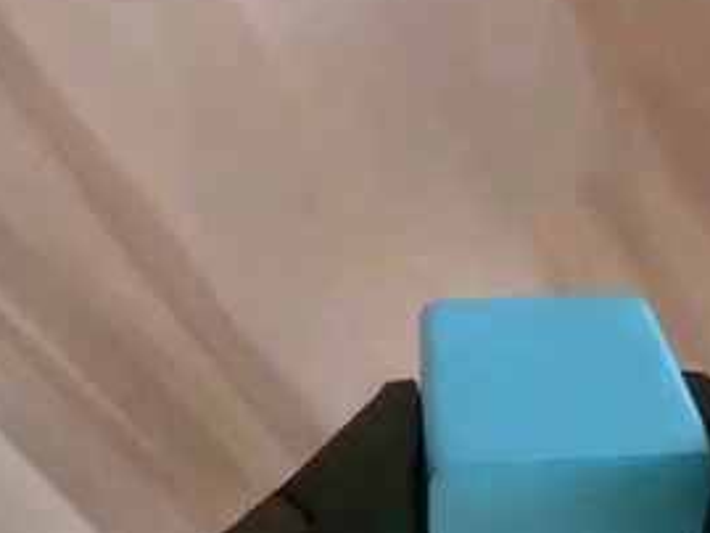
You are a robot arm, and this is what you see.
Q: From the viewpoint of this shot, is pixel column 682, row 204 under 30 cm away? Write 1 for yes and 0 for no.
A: 1
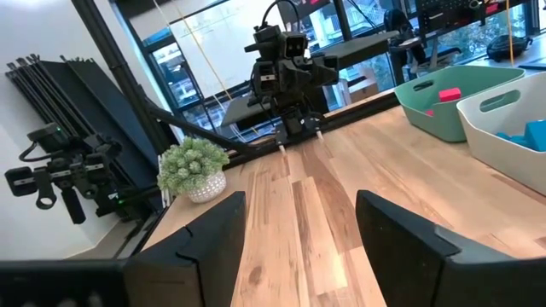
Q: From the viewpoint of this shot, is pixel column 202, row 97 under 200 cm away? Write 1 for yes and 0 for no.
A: 0
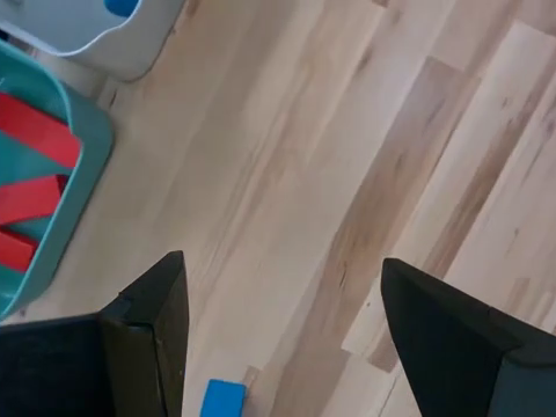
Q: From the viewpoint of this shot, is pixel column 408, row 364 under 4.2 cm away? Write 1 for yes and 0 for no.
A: 0
